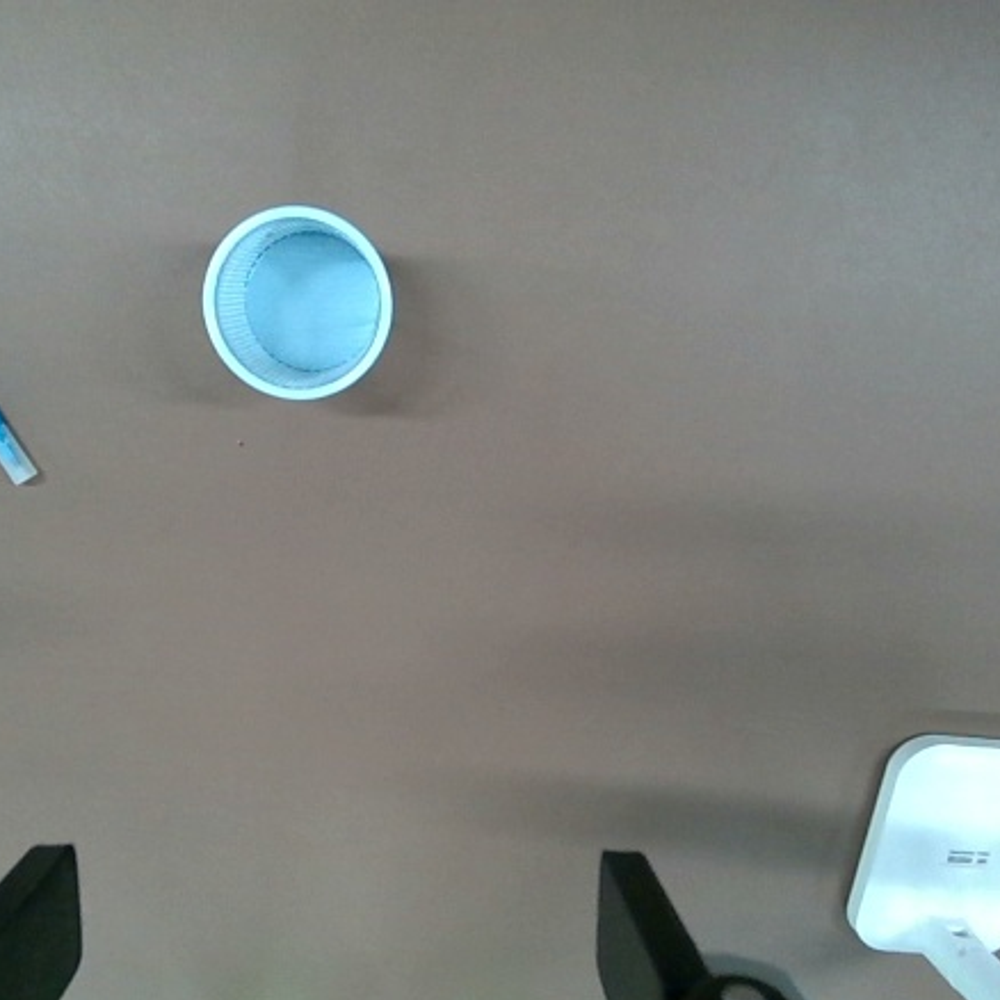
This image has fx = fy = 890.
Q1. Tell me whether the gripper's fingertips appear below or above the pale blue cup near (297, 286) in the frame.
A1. below

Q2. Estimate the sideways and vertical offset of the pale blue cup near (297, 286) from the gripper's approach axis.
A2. left 1.9 inches / up 6.7 inches

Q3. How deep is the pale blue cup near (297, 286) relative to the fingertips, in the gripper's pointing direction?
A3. roughly 14.5 inches

